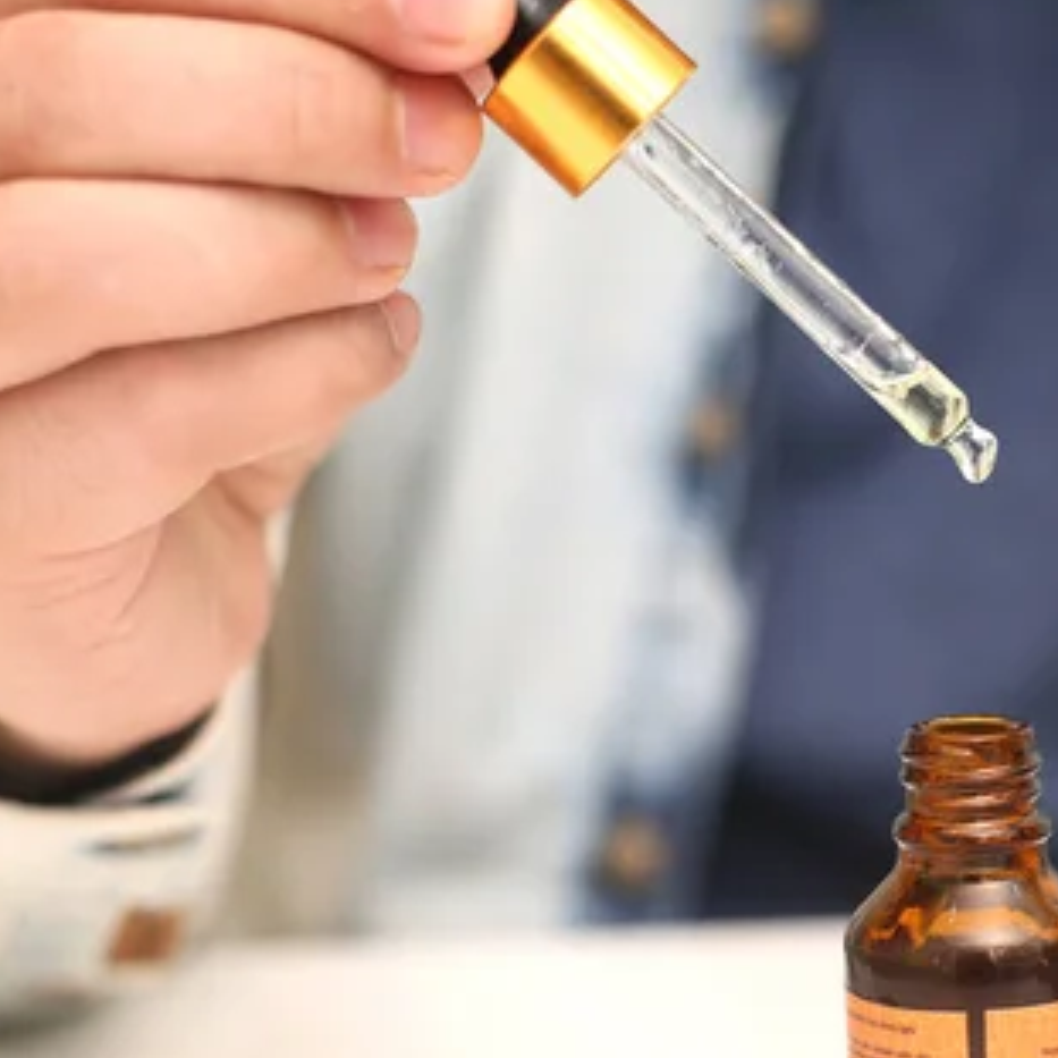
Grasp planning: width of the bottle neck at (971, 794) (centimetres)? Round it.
Best guess: 2 centimetres.
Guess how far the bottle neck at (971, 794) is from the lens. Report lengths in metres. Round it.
About 0.45 metres from the camera.
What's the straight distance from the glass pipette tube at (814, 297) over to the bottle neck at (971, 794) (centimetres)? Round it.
~7 centimetres
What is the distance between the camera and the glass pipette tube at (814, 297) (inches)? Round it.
I'd estimate 18 inches.
